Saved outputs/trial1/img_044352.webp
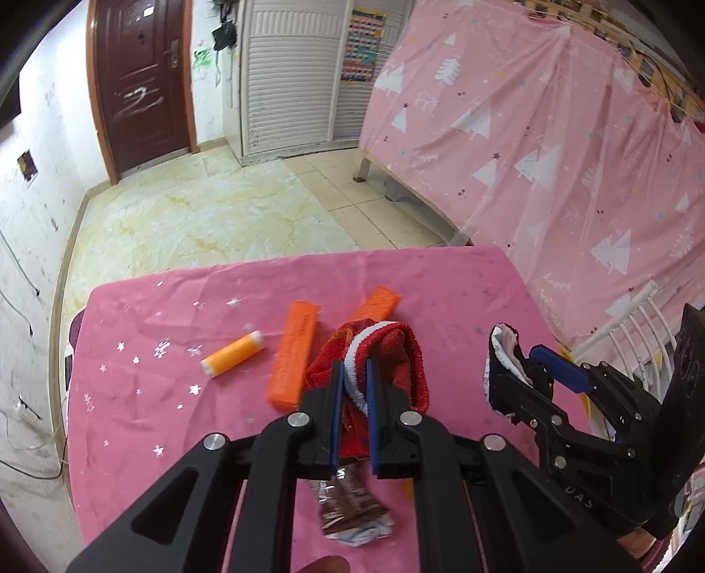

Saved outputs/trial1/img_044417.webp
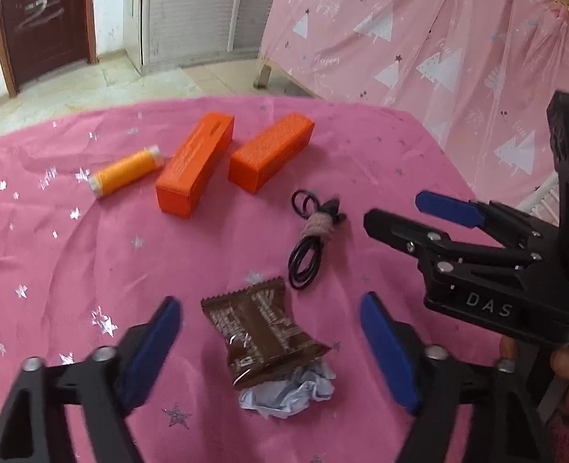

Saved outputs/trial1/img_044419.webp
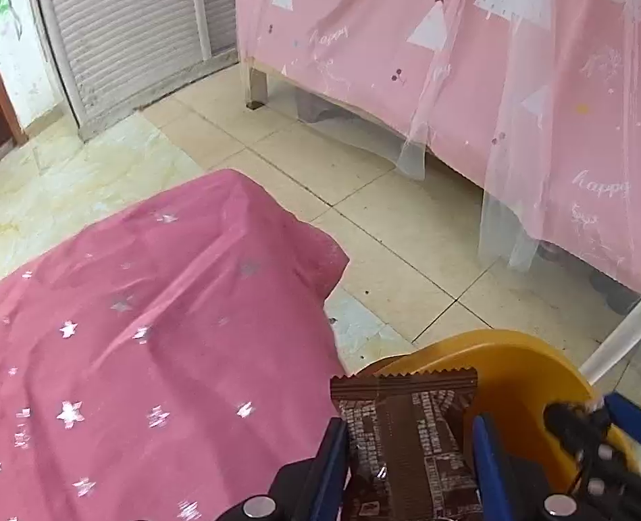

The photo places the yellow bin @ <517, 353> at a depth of 11.8 inches.
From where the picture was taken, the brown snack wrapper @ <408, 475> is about 3.8 inches away.
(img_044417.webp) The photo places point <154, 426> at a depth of 3.8 inches.
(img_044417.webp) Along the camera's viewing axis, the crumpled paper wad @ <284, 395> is 4.1 inches out.
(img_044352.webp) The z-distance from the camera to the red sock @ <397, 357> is 5.0 inches.
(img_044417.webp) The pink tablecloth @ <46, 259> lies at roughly 4.8 inches from the camera.
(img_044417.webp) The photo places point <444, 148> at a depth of 40.0 inches.
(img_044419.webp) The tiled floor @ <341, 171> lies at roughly 57.1 inches from the camera.
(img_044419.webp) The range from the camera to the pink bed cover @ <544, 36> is 29.5 inches.
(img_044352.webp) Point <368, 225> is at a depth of 61.0 inches.
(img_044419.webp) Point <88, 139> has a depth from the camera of 71.7 inches.
